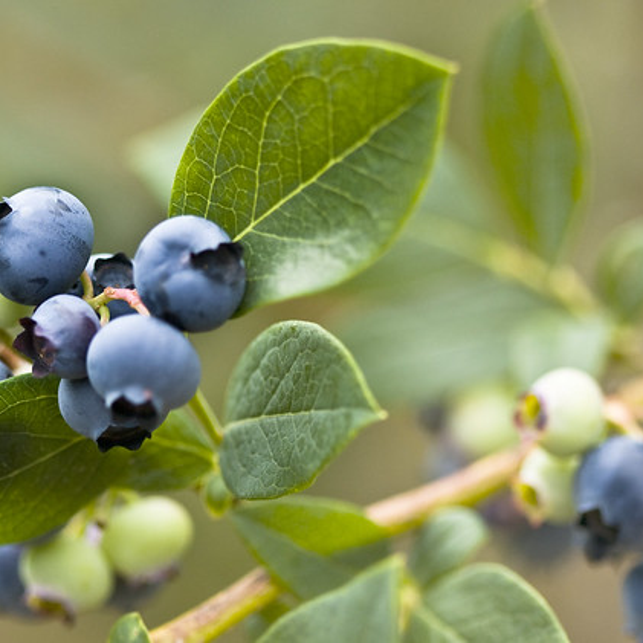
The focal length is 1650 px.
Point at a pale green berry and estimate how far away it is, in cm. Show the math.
Location: (66, 575)
Edges: (20, 570), (113, 581)
Apparent size = √((113 - 20)² + (581 - 570)²) = 94 px
Real size ≈ 1.2 cm
Depth = focal length × real size / apparent size = 1650 × 1.2 / 94 = 21.1 cm
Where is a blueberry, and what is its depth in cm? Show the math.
Location: (37, 243)
Edges: (5, 295), (69, 193)
Apparent size = √((69 - 5)² + (295 - 193)²) = 120 px
Real size ≈ 1.3 cm
Depth = focal length × real size / apparent size = 1650 × 1.3 / 120 = 17.9 cm
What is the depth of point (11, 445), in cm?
18.7
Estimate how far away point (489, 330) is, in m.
0.30
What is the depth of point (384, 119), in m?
0.18
